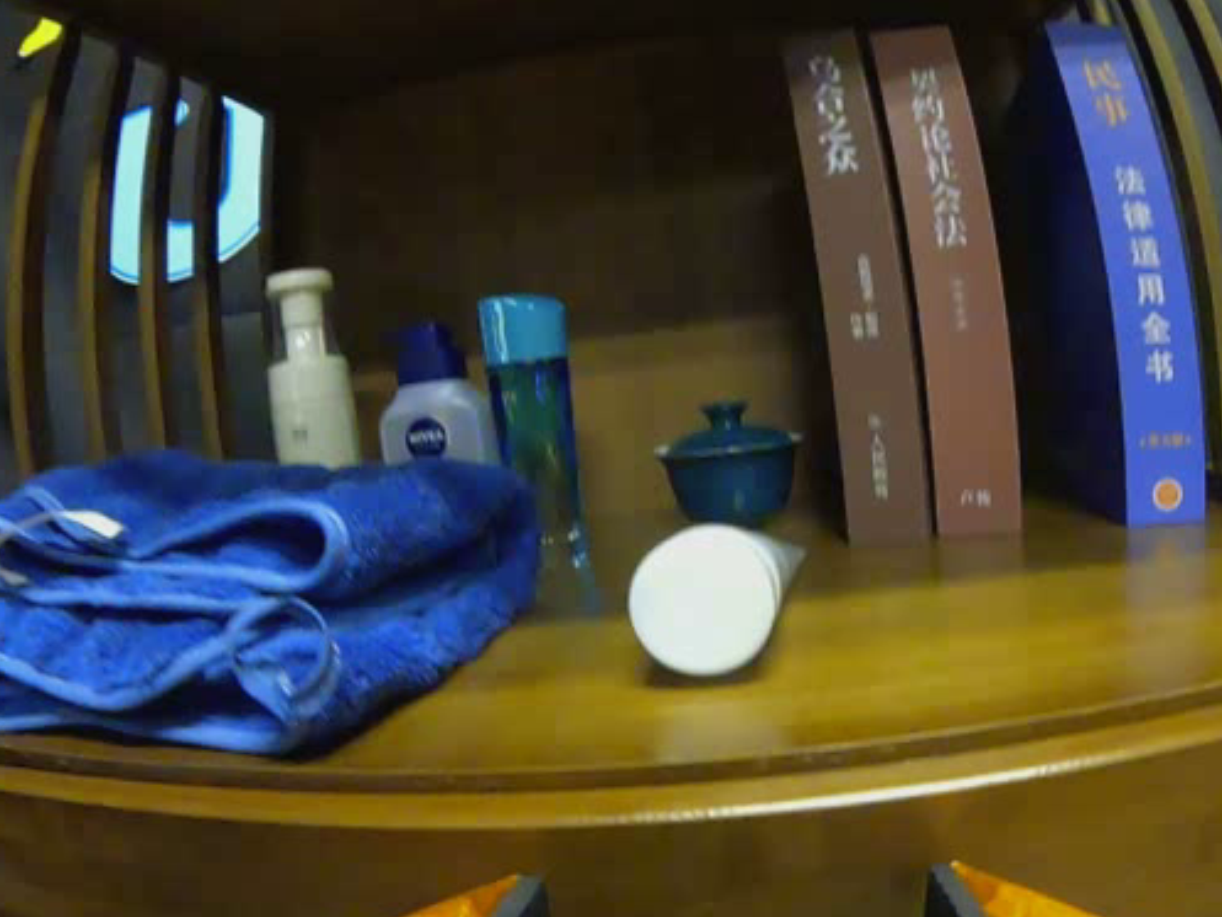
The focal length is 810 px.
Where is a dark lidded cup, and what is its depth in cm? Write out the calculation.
Position in the image: (729, 470)
Opposite edges: (660, 457), (794, 471)
Size in the image = sqrt((794 - 660)^2 + (471 - 457)^2) = 135 px
Physical size: about 6.4 cm
Distance from the camera = focal length * physical size / size in the image = 810 * 6.4 / 135 = 38.4 cm
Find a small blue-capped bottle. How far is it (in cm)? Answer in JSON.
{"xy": [436, 411], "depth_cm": 38.2}
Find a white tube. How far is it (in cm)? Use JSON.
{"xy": [714, 601], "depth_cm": 20.0}
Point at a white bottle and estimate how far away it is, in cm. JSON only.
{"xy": [311, 367], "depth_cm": 35.9}
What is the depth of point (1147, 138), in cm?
26.4
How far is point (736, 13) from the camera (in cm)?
40.0
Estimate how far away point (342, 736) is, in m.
0.177
